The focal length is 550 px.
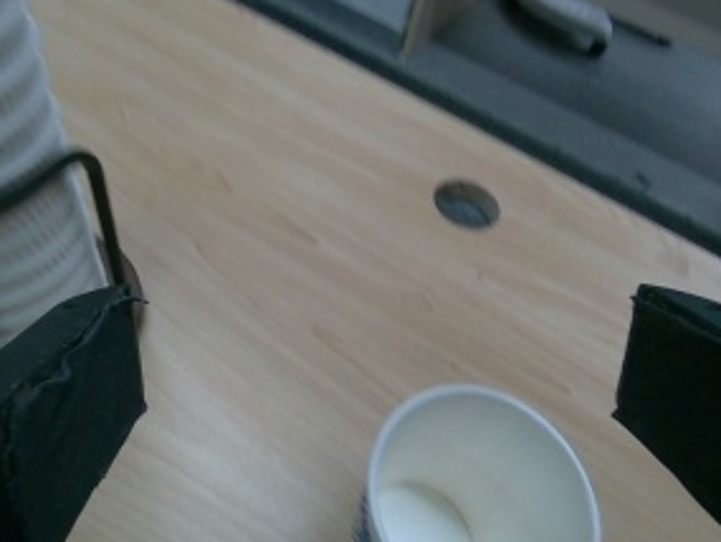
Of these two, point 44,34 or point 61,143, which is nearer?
point 61,143

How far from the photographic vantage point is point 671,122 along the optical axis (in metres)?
1.667

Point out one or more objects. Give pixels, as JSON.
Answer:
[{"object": "single paper cup", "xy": [479, 495]}]

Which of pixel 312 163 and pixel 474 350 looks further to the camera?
pixel 312 163

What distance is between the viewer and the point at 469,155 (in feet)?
1.429

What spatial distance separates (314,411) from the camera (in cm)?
28.4

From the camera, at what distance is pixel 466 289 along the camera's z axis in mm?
353

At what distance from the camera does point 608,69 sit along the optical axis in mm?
1787

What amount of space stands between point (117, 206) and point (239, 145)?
9.9 centimetres

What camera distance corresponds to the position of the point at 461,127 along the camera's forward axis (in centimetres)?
45.6

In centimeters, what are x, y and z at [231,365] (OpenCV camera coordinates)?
(-6.9, 5.1, 28.9)

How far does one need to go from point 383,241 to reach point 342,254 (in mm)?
31

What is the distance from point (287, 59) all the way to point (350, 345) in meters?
0.278

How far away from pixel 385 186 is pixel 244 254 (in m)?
0.119

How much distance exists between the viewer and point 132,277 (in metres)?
0.303

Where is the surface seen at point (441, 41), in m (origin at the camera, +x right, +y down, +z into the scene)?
(0.248, -0.707, 1.711)

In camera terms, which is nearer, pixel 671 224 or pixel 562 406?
pixel 562 406

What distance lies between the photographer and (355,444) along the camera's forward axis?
0.278 metres
